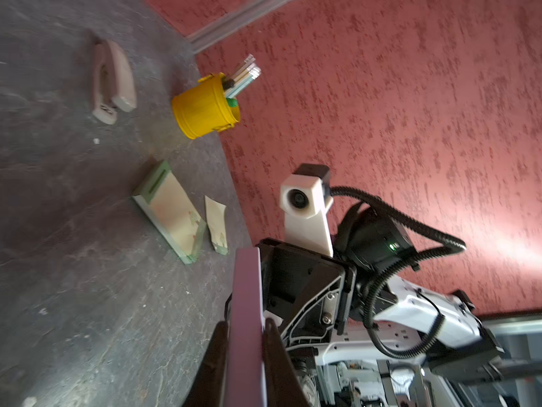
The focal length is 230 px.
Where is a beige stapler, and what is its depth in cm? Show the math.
Pixel: (115, 94)
Endpoints: (92, 82), (133, 82)
Size in pixels = 133 - 92 = 41 px
True size ≈ 5.1 cm
Distance from the camera = focal length * true size / size in pixels = 230 * 5.1 / 41 = 28.6 cm
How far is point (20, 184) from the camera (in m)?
0.199
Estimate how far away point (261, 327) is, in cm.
8.6
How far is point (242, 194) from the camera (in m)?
0.792
